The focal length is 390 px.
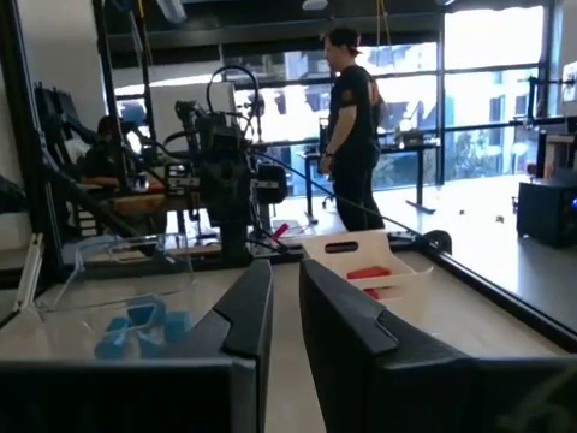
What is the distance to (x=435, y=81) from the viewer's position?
183.98 inches

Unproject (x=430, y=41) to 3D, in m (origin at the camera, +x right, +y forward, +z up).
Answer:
(1.626, 4.594, 2.012)

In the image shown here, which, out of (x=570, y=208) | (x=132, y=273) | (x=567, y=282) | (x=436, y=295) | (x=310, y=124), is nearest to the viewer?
(x=436, y=295)

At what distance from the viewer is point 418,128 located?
187.40 inches

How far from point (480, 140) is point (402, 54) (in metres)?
1.354

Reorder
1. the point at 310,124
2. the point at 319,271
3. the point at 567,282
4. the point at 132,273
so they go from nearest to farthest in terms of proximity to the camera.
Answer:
the point at 319,271 → the point at 132,273 → the point at 567,282 → the point at 310,124

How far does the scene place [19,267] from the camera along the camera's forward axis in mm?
764

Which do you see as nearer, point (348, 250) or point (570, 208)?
point (348, 250)

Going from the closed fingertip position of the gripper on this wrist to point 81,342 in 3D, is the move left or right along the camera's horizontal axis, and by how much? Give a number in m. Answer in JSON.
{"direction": "left", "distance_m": 0.284}

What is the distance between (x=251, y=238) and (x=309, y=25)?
4.204 metres

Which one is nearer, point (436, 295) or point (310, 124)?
point (436, 295)

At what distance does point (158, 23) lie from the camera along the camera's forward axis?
4055 millimetres

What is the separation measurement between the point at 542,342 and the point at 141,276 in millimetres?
642

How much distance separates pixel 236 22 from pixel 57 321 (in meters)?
4.313

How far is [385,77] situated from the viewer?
463.3 cm

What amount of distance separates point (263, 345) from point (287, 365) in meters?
0.395

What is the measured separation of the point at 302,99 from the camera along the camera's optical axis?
4357mm

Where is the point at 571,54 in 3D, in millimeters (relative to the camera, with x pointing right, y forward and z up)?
(2844, 4137, 1632)

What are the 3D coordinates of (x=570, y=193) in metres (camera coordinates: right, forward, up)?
(2.149, 3.149, 0.180)

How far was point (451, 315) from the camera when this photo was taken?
538 mm

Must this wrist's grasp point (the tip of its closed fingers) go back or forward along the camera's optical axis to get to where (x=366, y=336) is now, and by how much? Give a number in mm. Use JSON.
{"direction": "back", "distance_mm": 44}

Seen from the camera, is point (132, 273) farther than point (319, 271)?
Yes

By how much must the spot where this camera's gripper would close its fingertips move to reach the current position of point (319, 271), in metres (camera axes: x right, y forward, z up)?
(0.006, -0.013, 0.004)

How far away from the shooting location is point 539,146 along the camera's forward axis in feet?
12.348

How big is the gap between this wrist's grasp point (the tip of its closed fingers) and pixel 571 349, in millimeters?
470

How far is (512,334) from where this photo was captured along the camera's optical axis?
48.7 cm

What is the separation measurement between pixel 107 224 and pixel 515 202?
3.954m
